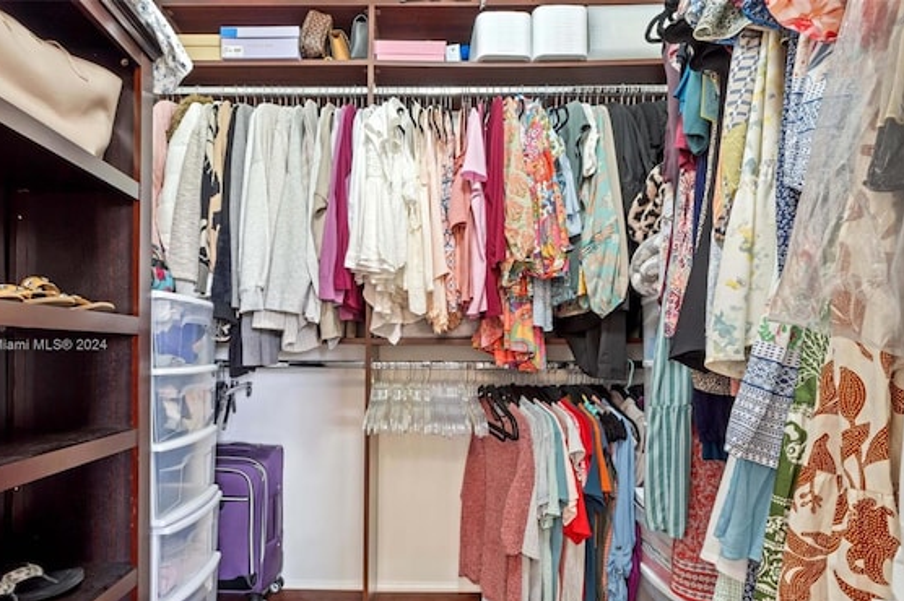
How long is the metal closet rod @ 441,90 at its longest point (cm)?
160 cm
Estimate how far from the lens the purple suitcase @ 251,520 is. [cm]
180 cm
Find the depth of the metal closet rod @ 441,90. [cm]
172 cm
